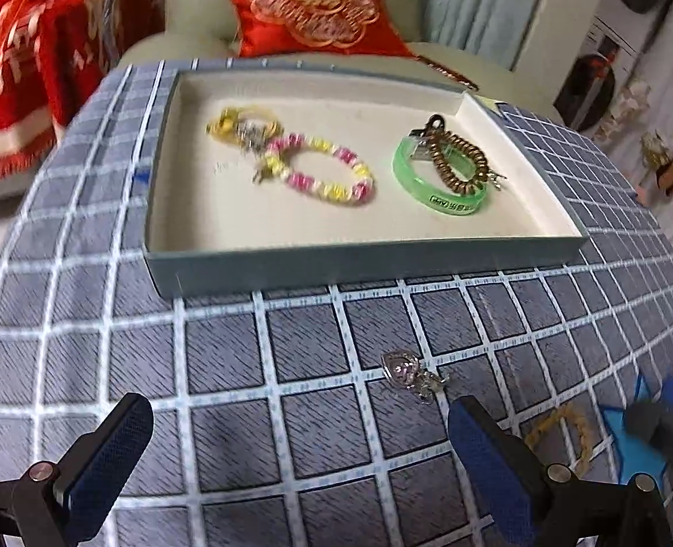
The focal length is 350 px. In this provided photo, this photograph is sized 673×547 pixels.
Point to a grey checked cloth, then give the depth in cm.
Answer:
[238, 362], 15.0 cm

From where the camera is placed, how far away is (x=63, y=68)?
0.46 meters

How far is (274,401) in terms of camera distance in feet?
0.47

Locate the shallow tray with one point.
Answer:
(352,261)

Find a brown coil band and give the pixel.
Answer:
(458,161)

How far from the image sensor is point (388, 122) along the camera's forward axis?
301 mm

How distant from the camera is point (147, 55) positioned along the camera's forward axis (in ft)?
1.48

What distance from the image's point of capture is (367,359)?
164mm

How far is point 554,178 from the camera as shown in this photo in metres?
0.34

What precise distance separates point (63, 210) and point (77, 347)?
104 mm

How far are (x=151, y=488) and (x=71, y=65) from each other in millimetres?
776

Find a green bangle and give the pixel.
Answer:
(435,194)

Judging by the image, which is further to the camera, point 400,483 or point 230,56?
point 230,56

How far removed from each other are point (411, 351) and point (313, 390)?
0.05m

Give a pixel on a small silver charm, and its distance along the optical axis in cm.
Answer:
[410,370], 16.4 cm

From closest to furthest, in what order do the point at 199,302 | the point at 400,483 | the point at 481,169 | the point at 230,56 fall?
the point at 400,483 < the point at 199,302 < the point at 481,169 < the point at 230,56

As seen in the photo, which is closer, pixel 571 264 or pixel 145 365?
pixel 145 365

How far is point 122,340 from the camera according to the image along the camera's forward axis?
14.3 cm

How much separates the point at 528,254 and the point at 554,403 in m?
0.10

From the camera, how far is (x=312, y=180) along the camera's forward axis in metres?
0.21

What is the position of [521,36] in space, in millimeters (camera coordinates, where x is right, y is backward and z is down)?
(587, -798, -727)

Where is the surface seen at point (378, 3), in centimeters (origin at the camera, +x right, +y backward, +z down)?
(13.0, -71.8, -69.9)
